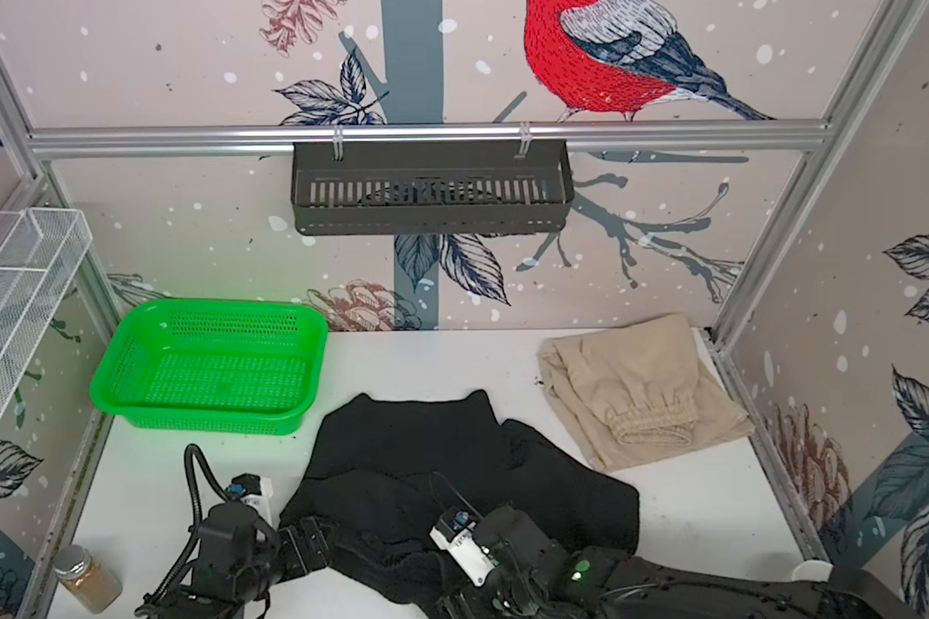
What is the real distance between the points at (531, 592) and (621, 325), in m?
0.726
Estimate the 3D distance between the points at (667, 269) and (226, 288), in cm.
82.5
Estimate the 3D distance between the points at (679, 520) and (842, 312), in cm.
38.7
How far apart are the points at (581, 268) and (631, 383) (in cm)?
23.4
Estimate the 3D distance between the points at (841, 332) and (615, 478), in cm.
38.8
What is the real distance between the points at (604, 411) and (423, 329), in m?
0.386
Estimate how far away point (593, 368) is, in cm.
114.5
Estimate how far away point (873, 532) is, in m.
0.879
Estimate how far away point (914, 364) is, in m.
0.824
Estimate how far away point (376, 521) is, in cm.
93.6
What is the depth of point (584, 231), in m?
1.099
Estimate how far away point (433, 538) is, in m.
0.800
